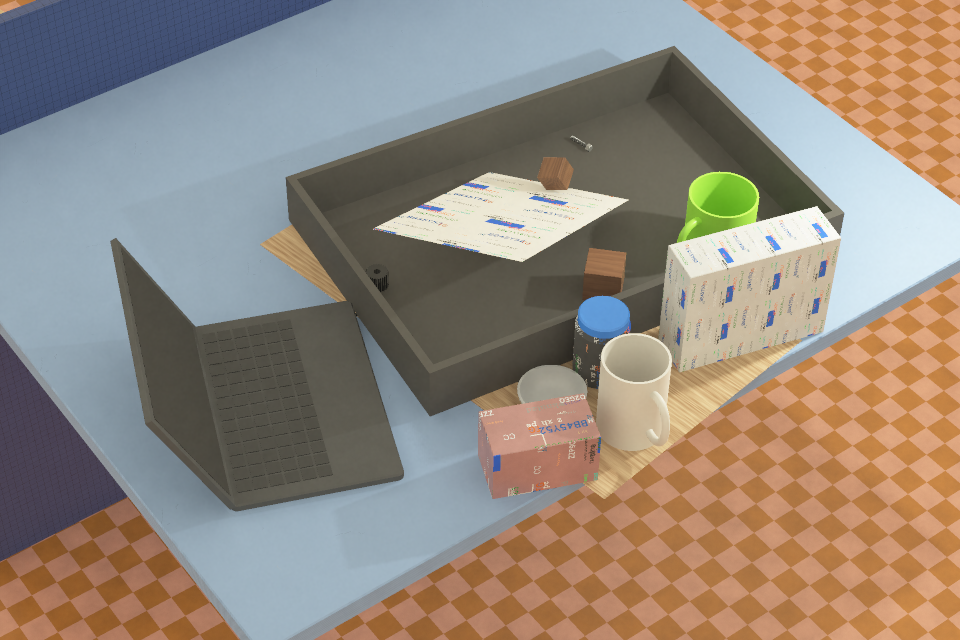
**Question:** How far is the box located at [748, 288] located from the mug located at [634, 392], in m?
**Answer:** 0.21

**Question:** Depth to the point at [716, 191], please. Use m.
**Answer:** 2.57

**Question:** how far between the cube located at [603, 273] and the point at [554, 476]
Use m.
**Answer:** 0.32

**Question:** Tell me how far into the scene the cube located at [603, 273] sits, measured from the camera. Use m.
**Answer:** 2.47

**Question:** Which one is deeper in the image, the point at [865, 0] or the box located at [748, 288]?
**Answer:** point at [865, 0]

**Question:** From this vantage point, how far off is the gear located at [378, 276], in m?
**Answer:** 2.50

